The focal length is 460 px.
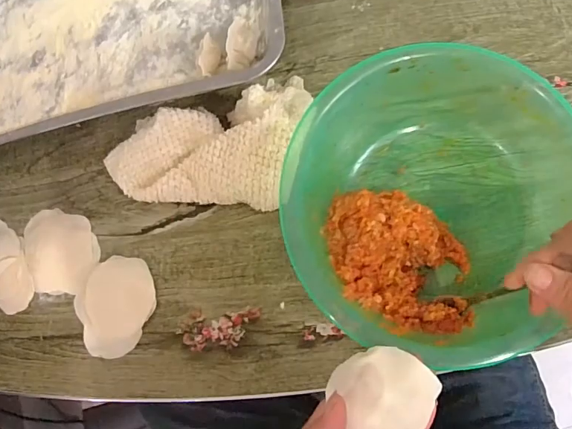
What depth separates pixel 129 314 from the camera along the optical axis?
37.8 centimetres

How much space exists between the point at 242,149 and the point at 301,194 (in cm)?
7.0

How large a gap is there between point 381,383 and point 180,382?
0.18 meters

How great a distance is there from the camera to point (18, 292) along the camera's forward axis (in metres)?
0.41

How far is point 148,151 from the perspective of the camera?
385 mm

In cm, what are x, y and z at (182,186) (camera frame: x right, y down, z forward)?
(-8.9, -2.3, 38.6)

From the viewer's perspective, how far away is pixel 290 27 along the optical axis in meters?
0.44

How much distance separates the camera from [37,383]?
38.1cm

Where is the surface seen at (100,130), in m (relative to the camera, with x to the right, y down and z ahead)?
(-0.195, -0.085, 0.446)

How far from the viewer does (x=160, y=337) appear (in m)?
0.38

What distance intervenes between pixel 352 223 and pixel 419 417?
150mm

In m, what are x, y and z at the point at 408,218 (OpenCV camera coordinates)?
(0.090, 0.003, 0.328)

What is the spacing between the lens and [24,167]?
1.476 ft

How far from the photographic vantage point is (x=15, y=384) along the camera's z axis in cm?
38.5

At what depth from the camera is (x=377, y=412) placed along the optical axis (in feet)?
0.87
